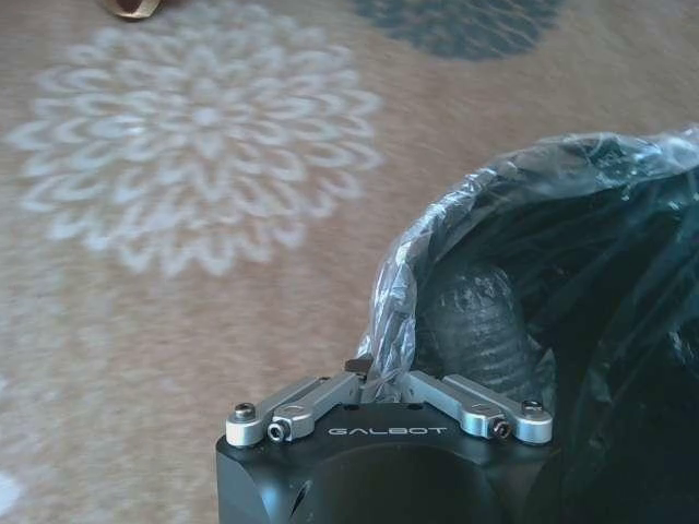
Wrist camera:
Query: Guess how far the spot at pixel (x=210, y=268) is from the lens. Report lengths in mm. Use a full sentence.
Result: In camera coordinates, the spot at pixel (x=210, y=268) has a depth of 468 mm.
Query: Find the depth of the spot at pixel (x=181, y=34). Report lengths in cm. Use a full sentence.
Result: The spot at pixel (x=181, y=34) is at a depth of 60.3 cm.
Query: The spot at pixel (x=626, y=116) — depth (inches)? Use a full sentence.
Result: The spot at pixel (x=626, y=116) has a depth from the camera of 24.3 in.
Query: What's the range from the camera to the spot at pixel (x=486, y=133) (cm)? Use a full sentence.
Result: The z-distance from the camera to the spot at pixel (x=486, y=133) is 58.0 cm.
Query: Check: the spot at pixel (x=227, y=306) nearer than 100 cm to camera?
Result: yep
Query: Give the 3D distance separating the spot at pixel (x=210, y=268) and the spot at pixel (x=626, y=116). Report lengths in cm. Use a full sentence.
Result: From the spot at pixel (x=210, y=268) to the spot at pixel (x=626, y=116) it is 61.2 cm.
